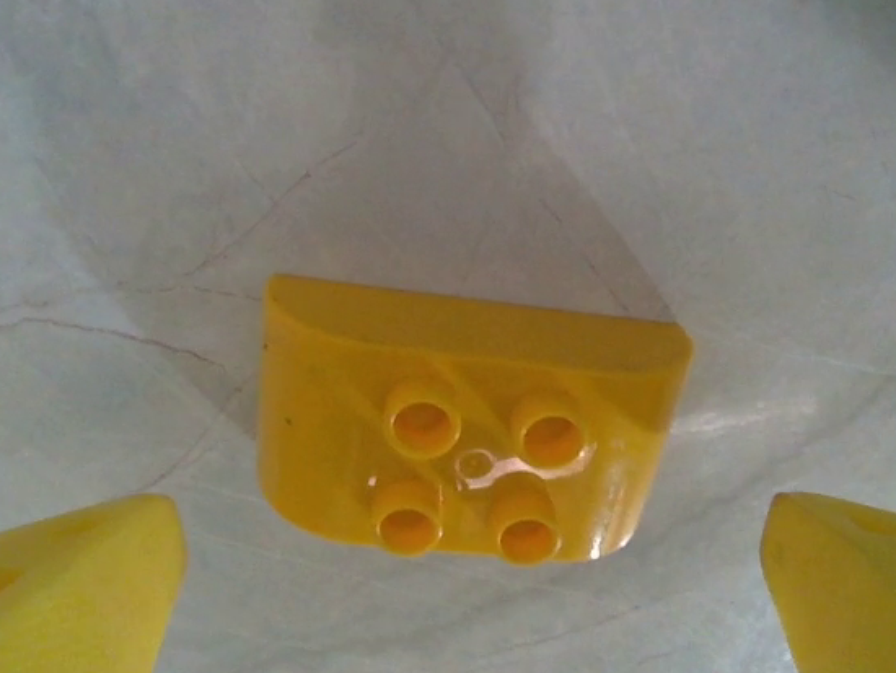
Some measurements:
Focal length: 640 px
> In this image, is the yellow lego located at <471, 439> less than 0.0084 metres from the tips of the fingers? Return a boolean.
false
